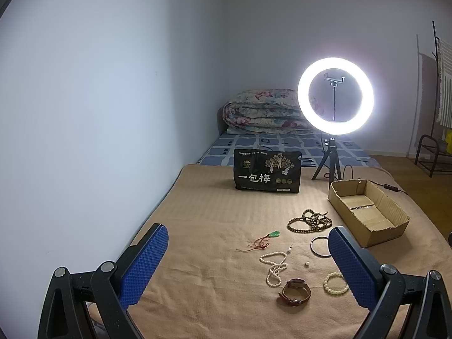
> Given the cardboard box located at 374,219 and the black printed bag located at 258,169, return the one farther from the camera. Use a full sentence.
From the camera's viewpoint, the farther of the cardboard box located at 374,219 and the black printed bag located at 258,169 is the black printed bag.
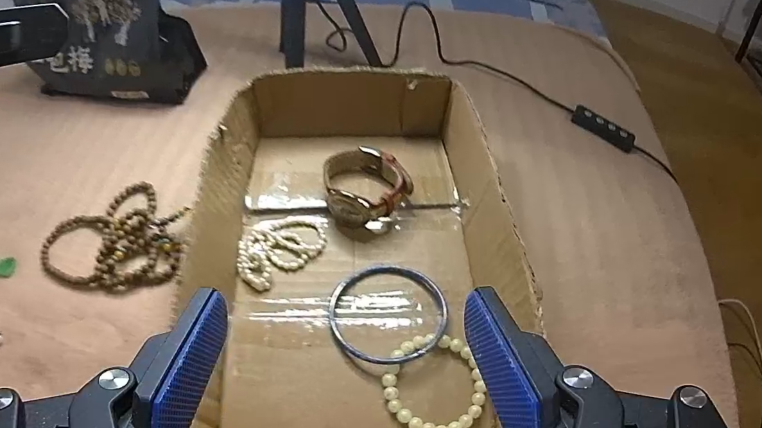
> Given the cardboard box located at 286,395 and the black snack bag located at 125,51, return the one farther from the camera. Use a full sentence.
From the camera's viewpoint, the farther of the cardboard box located at 286,395 and the black snack bag located at 125,51 is the black snack bag.
